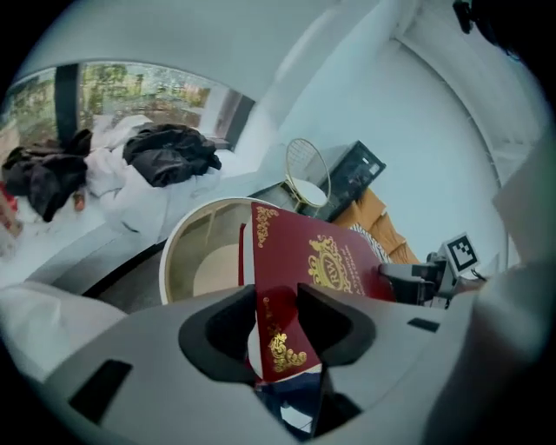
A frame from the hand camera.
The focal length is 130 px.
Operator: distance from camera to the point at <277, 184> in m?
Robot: roughly 1.67 m
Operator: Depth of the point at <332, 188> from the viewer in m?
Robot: roughly 1.31 m
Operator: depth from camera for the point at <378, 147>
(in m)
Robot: roughly 1.17 m
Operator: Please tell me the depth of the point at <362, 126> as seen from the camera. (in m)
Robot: roughly 1.14 m
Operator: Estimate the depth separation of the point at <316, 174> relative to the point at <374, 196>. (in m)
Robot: roughly 0.28 m
